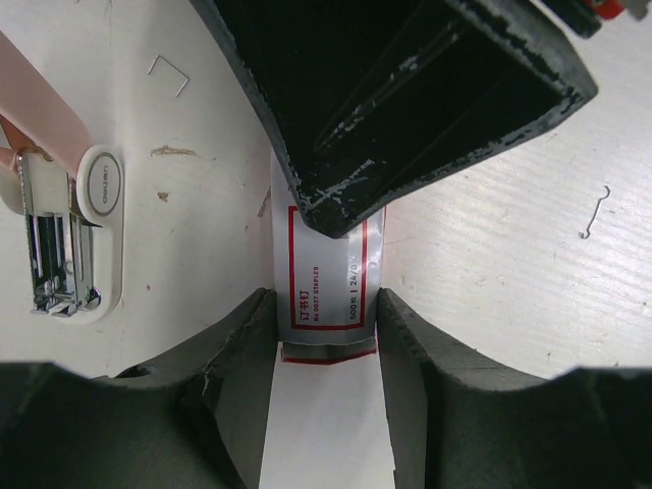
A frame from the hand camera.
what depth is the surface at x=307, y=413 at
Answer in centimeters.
16.3 cm.
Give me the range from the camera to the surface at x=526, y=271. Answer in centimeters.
15.3 cm.
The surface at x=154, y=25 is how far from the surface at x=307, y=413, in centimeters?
15.3 cm.
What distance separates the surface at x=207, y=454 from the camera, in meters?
0.067 m.
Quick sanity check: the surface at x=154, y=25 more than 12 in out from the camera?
No.
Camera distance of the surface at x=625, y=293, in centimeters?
15.6 cm.
